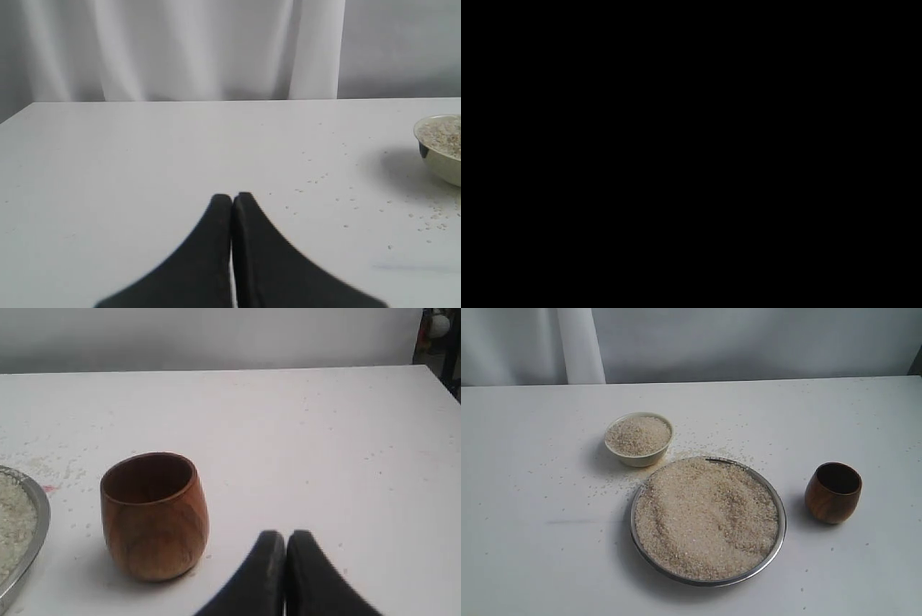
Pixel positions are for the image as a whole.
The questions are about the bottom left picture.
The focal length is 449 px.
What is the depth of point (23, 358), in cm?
71.2
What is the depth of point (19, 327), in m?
0.68
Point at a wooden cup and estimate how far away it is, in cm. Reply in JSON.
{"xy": [156, 518], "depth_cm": 31.0}
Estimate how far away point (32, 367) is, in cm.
72.1
